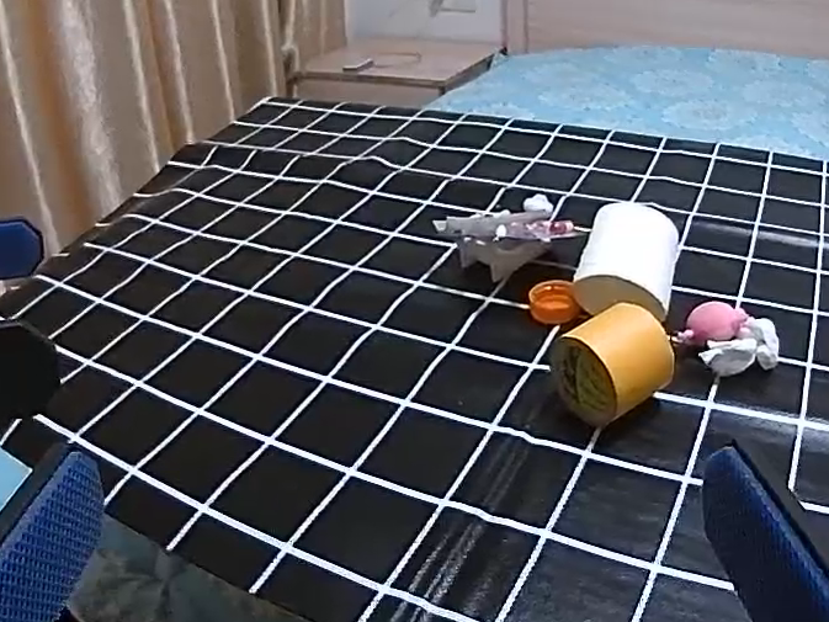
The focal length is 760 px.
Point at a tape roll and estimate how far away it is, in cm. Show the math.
Location: (617, 360)
Endpoints: (561, 395), (665, 331)
Size in the image = √((665 - 561)² + (395 - 331)²) = 122 px
True size ≈ 5.8 cm
Depth = focal length · true size / size in the image = 760 · 5.8 / 122 = 36.1 cm
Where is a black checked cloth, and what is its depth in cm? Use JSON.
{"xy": [309, 404], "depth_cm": 38.3}
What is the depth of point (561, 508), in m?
0.307
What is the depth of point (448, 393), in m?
0.380
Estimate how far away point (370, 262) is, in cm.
50.0
